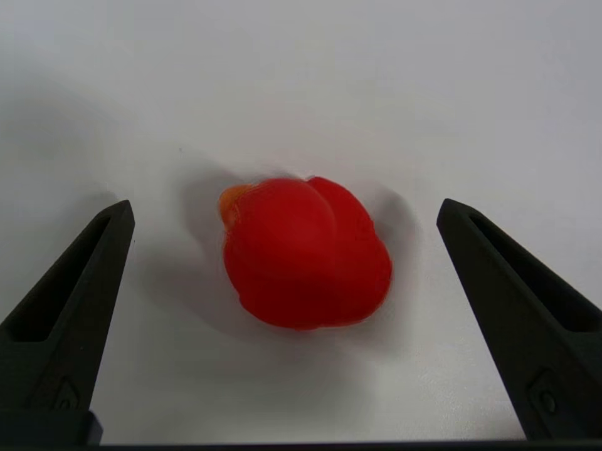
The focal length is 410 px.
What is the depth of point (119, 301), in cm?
13.8
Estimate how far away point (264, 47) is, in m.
0.154
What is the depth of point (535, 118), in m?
0.150
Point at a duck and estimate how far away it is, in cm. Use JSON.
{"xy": [306, 252], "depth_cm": 10.2}
